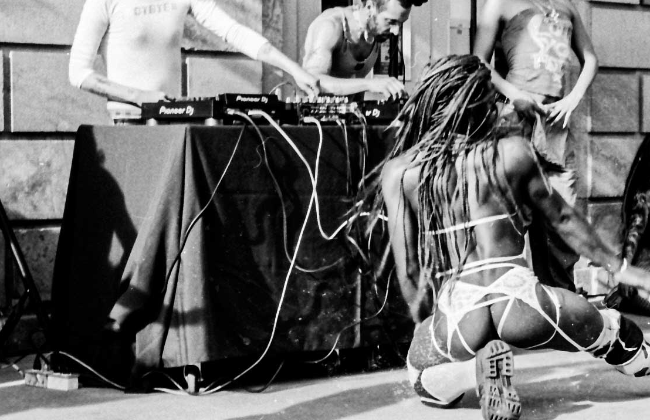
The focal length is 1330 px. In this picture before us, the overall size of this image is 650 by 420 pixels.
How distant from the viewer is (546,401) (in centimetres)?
558

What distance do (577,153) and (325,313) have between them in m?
4.18

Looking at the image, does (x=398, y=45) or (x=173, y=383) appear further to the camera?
(x=398, y=45)

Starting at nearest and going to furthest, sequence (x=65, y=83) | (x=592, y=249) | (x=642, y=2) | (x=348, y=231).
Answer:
1. (x=592, y=249)
2. (x=348, y=231)
3. (x=65, y=83)
4. (x=642, y=2)

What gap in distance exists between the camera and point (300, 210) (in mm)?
5879

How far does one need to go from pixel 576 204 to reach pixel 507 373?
438 centimetres

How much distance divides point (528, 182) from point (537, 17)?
3009mm

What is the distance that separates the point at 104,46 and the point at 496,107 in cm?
205

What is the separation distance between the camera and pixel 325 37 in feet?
21.8

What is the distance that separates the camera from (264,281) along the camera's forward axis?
578 centimetres

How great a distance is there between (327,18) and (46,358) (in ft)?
7.17

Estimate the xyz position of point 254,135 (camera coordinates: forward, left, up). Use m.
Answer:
(5.75, 0.31, 0.32)

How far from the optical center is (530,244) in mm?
7587

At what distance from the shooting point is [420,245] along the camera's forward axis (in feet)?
16.9

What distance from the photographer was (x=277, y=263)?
229 inches

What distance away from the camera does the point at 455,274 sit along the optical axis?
16.9ft

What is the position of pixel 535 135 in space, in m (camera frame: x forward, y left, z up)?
(7.83, -1.24, 0.44)

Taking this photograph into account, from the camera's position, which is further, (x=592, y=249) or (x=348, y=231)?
(x=348, y=231)

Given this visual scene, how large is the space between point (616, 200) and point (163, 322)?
5072 millimetres

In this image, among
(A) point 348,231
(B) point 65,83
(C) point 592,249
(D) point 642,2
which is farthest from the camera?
(D) point 642,2

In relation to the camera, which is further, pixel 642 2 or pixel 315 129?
pixel 642 2

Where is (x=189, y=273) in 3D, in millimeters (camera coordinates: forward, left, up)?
(5552, 568, -264)

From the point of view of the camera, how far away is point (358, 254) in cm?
603
